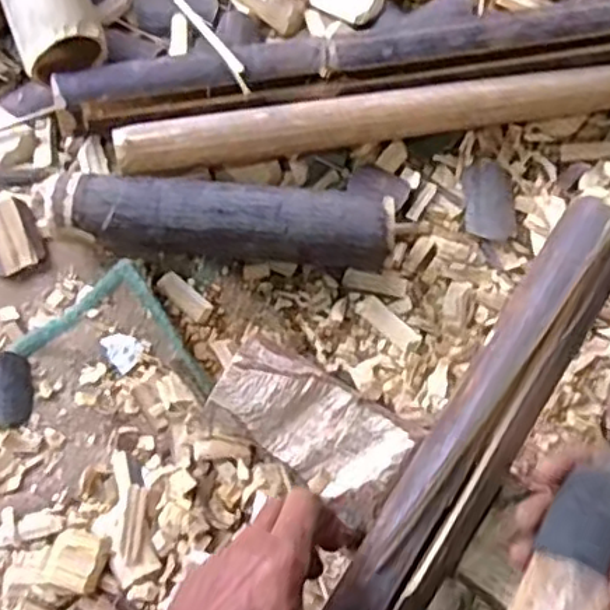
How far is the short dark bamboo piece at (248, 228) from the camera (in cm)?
61.0
